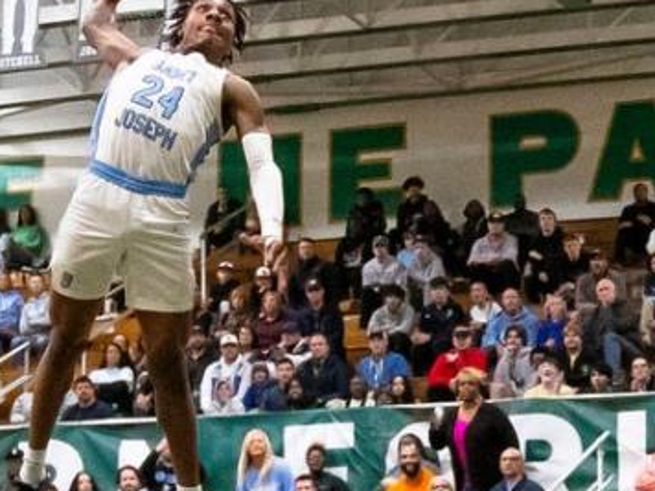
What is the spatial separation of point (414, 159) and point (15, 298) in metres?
7.99

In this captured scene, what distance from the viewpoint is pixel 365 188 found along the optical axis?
29.2 m

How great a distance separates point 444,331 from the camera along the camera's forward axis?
72.2ft

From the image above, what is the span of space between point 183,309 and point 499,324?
42.2ft

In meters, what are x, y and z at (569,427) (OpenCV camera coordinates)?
(1.85, 1.39, 17.92)

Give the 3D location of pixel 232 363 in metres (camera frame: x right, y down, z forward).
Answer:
(-0.84, 1.04, 20.53)

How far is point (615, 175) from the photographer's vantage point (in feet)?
97.5

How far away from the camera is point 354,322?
961 inches

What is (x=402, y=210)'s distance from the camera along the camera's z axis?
26920 mm

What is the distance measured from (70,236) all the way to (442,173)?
22.1m

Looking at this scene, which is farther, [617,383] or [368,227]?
[368,227]

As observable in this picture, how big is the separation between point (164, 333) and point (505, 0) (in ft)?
62.8

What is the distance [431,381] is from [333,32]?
877 centimetres

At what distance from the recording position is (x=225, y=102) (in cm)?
866

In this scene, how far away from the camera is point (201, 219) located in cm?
2992

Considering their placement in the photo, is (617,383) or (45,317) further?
(45,317)

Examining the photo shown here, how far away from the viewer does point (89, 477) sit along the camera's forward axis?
18.5 metres

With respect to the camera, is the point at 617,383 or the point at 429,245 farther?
the point at 429,245

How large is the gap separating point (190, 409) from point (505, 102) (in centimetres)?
2188

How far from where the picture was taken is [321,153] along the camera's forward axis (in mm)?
31147

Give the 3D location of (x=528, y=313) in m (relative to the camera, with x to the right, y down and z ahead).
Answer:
(1.82, 0.62, 21.31)
